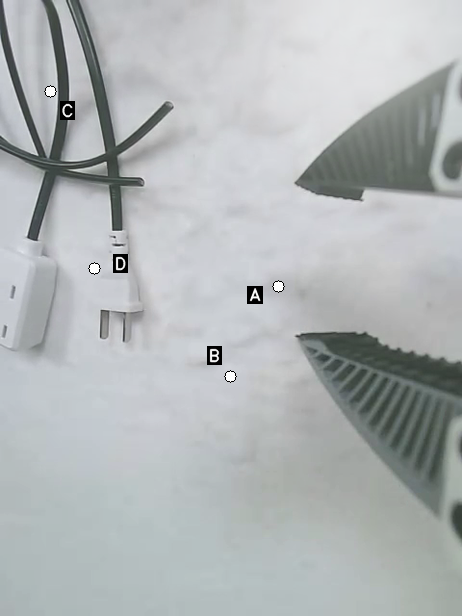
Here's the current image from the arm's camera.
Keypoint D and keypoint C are 8.4 cm apart.
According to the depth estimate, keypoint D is 21.7 cm from the camera.
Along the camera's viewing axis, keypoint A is 18.7 cm out.
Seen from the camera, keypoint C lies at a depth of 20.3 cm.
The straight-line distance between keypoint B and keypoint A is 5.0 cm.
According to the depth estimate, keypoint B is 20.5 cm from the camera.
